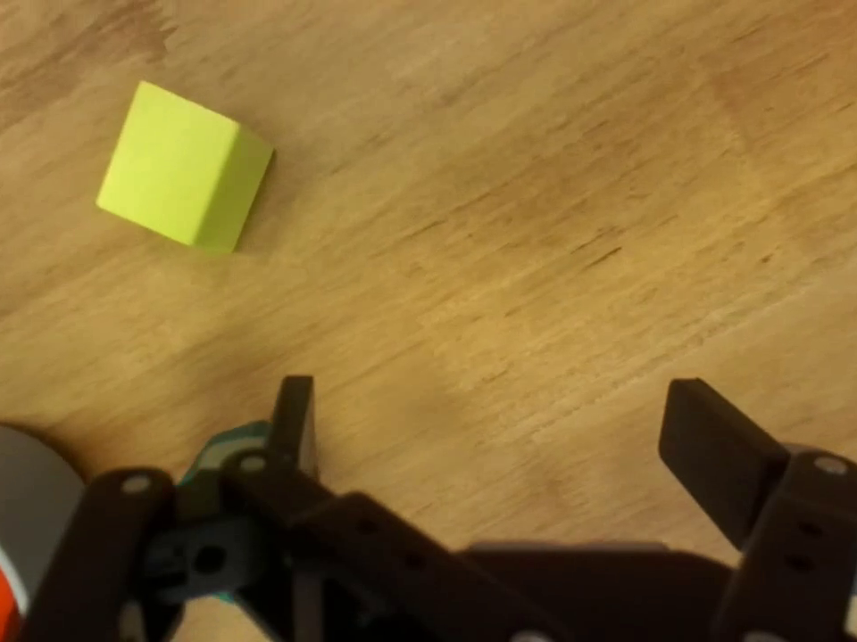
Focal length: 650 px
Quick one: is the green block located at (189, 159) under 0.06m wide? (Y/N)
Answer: Y
